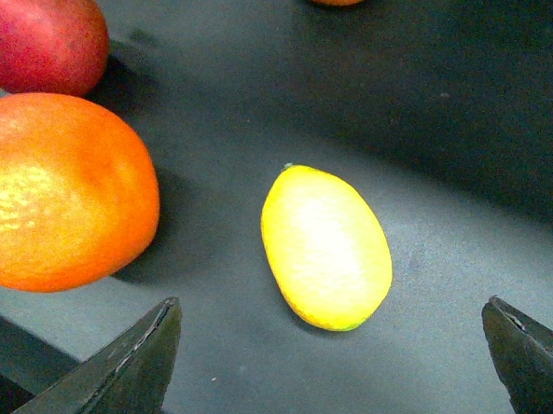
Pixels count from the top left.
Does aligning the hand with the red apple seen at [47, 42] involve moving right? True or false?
False
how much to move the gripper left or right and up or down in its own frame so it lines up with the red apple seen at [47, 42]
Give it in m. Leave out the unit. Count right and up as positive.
[-0.147, 0.057]
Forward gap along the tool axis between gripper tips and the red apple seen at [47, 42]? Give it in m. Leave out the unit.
0.151
